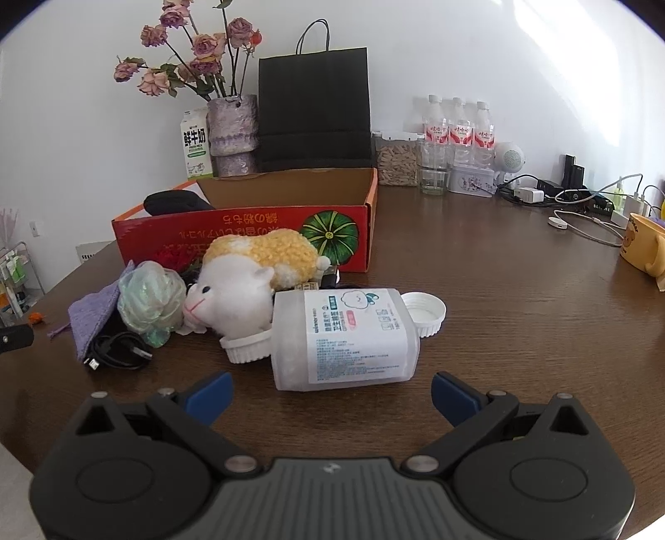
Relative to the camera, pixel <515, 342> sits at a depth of 21.5 centimetres.
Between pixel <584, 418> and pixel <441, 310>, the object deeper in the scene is pixel <441, 310>.
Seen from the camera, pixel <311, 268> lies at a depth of 26.5 centimetres.
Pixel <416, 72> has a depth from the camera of 58.8 centimetres.
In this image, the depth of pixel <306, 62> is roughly 53.5 centimetres.
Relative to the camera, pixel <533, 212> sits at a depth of 52.1 centimetres.
